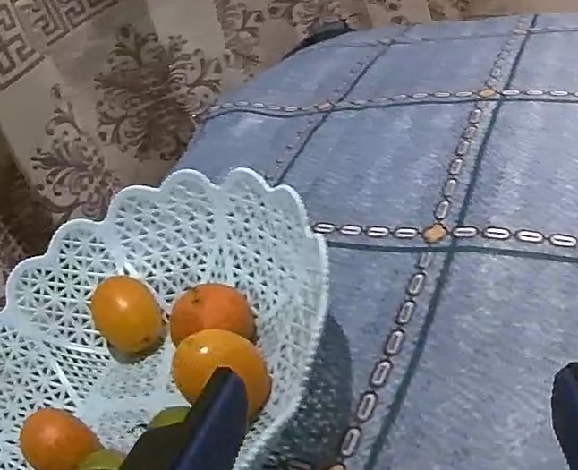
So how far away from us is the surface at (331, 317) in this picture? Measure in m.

0.253

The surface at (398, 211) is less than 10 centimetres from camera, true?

No.

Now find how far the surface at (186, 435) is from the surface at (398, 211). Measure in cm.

21.5

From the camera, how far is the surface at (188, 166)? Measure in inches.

16.3

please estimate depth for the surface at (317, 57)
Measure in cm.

49.1

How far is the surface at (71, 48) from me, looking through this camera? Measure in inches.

16.9

